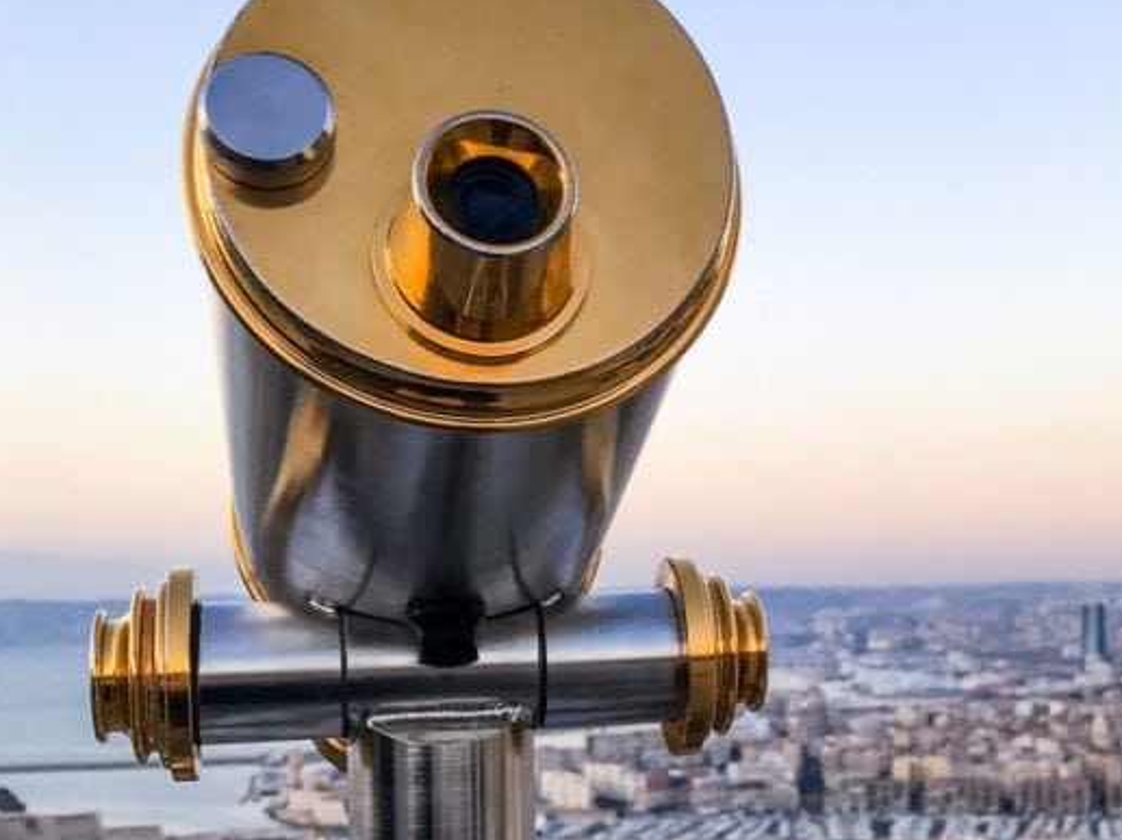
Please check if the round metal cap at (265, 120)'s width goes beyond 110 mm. nope
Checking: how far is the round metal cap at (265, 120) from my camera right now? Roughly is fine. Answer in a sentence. The round metal cap at (265, 120) appears at a camera distance of 66 cm.
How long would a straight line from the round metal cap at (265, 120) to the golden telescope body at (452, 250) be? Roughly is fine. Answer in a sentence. A straight line from the round metal cap at (265, 120) to the golden telescope body at (452, 250) would be 7 cm long.
